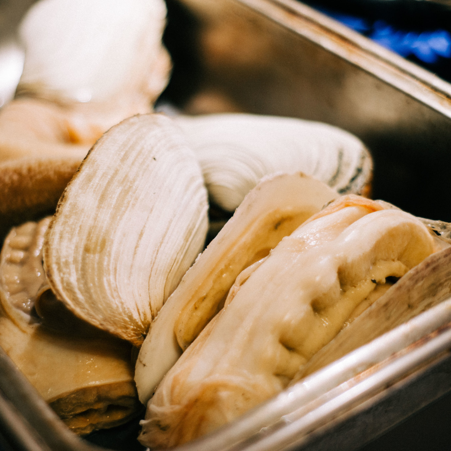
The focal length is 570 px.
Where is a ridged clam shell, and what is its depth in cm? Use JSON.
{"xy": [127, 226], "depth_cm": 32.4}
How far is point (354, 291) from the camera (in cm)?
28.4
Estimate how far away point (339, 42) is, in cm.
46.0
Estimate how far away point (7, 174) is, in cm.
38.5
